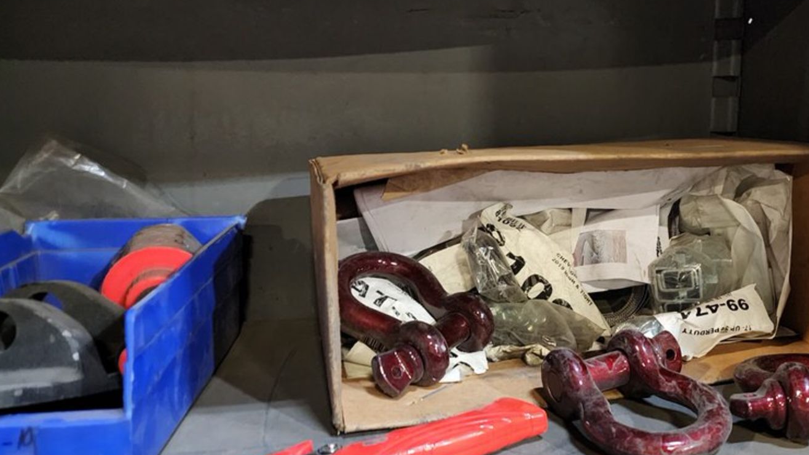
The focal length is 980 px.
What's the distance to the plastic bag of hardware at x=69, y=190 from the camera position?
59.2 cm
